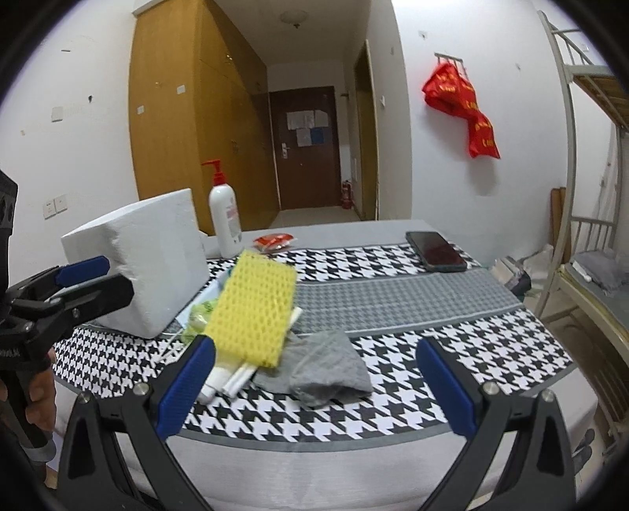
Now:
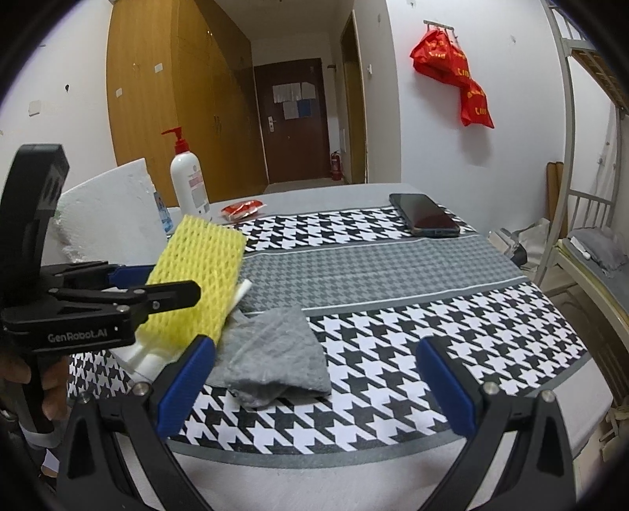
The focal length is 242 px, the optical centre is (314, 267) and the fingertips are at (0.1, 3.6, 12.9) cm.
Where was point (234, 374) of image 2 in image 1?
[299, 381]
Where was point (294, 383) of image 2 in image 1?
[349, 385]
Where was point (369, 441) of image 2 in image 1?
[402, 427]
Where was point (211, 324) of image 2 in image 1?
[275, 342]
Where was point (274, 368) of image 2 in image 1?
[330, 375]
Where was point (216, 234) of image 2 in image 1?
[273, 268]
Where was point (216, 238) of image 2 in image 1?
[273, 272]
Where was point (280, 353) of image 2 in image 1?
[331, 365]
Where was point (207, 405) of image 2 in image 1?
[270, 408]
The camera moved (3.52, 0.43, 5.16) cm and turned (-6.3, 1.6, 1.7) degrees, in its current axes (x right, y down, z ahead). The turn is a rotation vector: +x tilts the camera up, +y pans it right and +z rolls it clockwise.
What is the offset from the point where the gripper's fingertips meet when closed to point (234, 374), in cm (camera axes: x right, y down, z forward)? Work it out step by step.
In image 1: (299, 381)
Lens distortion: too large to triangulate
Depth by eye ~ 12.9 cm
Right of the camera ~ -4.8 cm
Down from the camera ~ 6.4 cm
Offset = (right, down, depth) - fingertips = (-4.8, 6.4, 12.9) - (0.1, 3.6, 12.9) = (-4.9, 2.8, 0.0) cm
Would closing now pinch that exact spot? no
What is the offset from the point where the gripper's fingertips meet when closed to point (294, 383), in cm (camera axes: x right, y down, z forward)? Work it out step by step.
In image 1: (349, 385)
Lens distortion: too large to triangulate
Depth by eye ~ 12.7 cm
Right of the camera ~ -1.2 cm
Down from the camera ~ 6.6 cm
Offset = (right, down, depth) - fingertips = (-1.2, 6.6, 12.7) - (0.1, 3.6, 12.9) = (-1.3, 3.0, -0.2) cm
Would closing now pinch that exact spot? no
